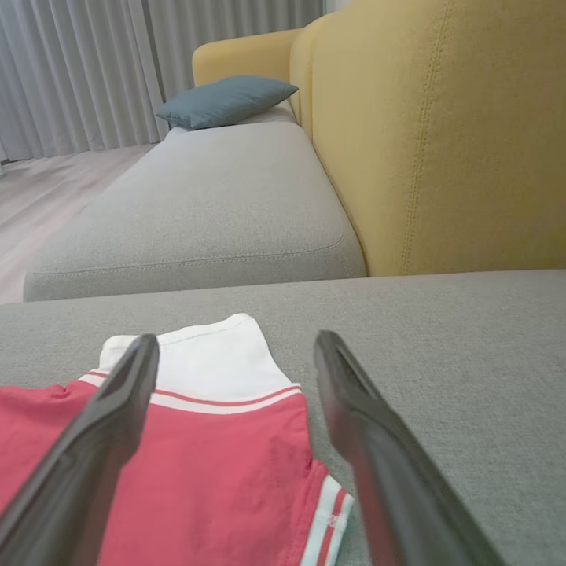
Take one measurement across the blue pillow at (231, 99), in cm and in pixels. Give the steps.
Real size: about 52.4 cm
Edge pixels: (166, 120), (286, 83)
Size in pixels = sqrt((286 - 166)^2 + (120 - 83)^2) = 126 px
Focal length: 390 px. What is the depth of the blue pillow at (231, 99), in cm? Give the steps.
Distance = focal length * real size / size in pixels = 390 * 52.4 / 126 = 162.2 cm
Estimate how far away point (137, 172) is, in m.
0.988
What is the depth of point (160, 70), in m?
3.290
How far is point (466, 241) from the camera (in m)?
0.466
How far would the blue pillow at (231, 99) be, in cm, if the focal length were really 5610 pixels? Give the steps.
Distance = focal length * real size / size in pixels = 5610 * 52.4 / 126 = 2333.0 cm
